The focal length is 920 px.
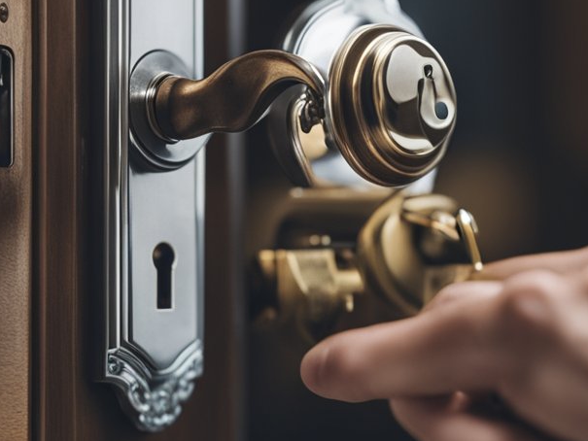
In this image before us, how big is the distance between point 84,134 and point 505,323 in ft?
0.57

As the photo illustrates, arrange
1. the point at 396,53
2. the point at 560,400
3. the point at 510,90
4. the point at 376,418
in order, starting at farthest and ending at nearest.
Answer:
1. the point at 510,90
2. the point at 376,418
3. the point at 396,53
4. the point at 560,400

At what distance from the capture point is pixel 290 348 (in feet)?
1.65

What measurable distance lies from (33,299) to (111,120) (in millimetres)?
73

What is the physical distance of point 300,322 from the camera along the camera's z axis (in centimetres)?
44

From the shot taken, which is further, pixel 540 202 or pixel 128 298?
pixel 540 202

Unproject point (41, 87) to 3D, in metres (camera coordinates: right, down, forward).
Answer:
(-0.09, -0.05, 0.34)

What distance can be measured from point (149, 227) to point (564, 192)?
1.52 ft

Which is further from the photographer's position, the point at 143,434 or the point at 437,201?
the point at 437,201

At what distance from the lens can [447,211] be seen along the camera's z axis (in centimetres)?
44

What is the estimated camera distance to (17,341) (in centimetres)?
33

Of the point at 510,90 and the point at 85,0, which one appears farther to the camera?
the point at 510,90

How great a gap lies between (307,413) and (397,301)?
13 centimetres

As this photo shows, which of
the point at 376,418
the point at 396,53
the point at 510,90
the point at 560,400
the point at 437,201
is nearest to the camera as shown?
the point at 560,400

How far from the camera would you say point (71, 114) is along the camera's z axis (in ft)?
1.12

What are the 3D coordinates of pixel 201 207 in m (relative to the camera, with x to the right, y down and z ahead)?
(-0.04, -0.01, 0.40)

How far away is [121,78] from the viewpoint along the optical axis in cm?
35

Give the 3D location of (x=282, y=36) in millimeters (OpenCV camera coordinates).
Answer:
(-5, -81, 404)

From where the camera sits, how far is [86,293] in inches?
13.9

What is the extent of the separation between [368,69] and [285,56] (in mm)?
31

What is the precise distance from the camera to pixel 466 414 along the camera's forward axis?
30 centimetres

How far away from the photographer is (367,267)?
443 millimetres

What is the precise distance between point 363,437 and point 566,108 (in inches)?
13.3
